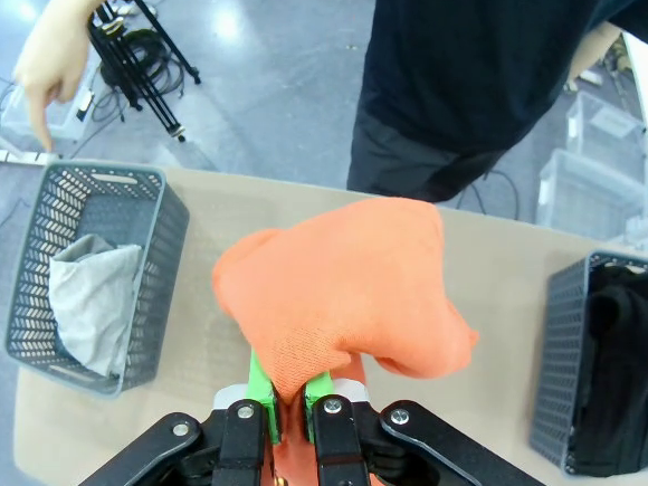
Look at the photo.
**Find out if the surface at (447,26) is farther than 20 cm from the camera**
Yes

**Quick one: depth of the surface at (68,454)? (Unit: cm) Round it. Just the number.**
52

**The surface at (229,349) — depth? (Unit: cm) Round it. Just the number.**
56

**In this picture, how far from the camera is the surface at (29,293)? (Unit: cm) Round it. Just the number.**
50

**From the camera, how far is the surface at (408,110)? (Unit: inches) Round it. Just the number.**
24

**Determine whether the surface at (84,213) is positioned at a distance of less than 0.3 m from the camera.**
No

